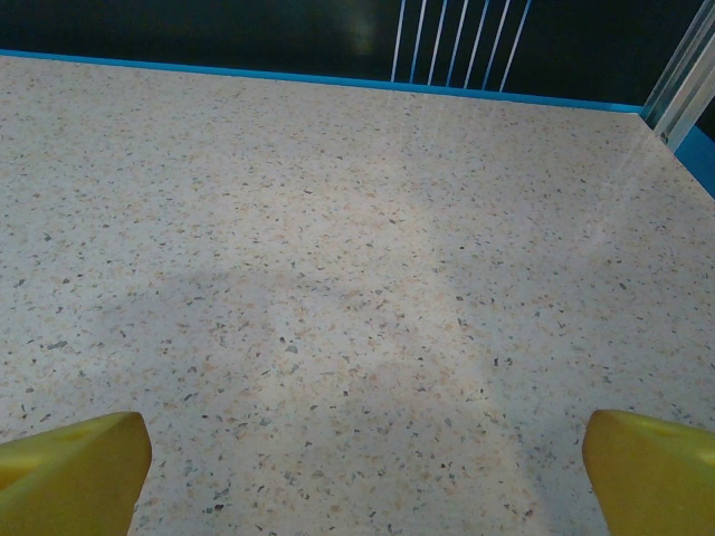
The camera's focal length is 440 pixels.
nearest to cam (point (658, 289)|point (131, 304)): point (131, 304)
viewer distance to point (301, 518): 0.152 m
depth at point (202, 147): 0.303 m
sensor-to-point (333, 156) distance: 0.311 m
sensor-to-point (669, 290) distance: 0.248 m
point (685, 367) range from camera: 0.211 m
